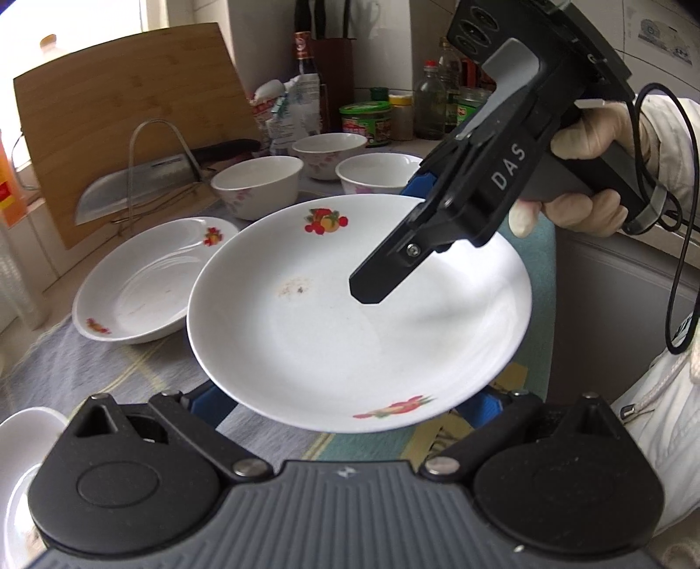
Question: From where this photo was taken, how far away is the grey striped cloth @ [109, 372], in cm?
Answer: roughly 21.1 cm

Question: How far does the camera sit from the spot at pixel [425, 345], in cm?
Answer: roughly 15.9 cm

Question: From the camera, how far is the wooden cutting board @ [131, 109], in cm?
Answer: roughly 31.1 cm

Question: Estimate depth: the spot at pixel [501, 306]. (Unit: cm)
Answer: roughly 14.2 cm

Question: Please tell me the depth of the spot at pixel [94, 348] as seen from the camera. (Unit: cm)
Answer: roughly 23.0 cm

